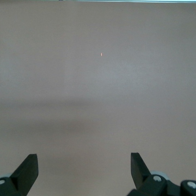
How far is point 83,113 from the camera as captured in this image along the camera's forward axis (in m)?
0.609

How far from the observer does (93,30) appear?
586mm

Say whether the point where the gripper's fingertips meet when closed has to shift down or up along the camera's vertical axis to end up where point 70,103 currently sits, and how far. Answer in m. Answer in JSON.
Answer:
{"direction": "up", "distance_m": 0.041}

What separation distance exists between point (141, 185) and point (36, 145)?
58.9cm

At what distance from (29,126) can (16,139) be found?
7.6cm

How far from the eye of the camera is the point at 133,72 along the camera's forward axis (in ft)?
1.960

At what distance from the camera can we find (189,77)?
0.599 metres

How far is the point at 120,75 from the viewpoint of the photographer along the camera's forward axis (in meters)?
0.598

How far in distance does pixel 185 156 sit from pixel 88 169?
385mm

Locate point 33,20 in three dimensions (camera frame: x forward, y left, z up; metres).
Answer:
(0.582, 0.242, 0.289)

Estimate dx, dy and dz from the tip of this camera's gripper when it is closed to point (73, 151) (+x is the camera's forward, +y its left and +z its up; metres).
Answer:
(0.456, 0.084, -0.151)

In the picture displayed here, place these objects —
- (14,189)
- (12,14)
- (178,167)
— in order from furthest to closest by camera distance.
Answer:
(178,167), (12,14), (14,189)

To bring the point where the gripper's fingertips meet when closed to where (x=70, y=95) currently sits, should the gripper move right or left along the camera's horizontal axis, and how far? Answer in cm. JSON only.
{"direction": "left", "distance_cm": 9.2}

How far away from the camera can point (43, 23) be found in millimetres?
583

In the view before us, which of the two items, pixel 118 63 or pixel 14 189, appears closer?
pixel 14 189

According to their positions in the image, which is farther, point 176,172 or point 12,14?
point 176,172

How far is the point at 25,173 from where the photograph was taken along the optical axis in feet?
0.401

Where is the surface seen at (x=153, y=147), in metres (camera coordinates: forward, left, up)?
(0.619, -0.218, -0.194)

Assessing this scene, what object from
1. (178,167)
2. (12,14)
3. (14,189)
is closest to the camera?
(14,189)

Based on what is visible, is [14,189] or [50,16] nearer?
[14,189]

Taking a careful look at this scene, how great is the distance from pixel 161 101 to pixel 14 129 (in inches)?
22.90

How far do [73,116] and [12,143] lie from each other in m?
0.268

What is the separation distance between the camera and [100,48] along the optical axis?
1.937 ft

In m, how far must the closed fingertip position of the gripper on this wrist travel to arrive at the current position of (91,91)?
0.447

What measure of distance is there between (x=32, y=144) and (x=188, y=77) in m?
0.657

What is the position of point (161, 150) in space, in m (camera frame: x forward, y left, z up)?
(0.620, -0.248, -0.206)

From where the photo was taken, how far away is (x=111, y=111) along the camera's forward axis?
1.996 ft
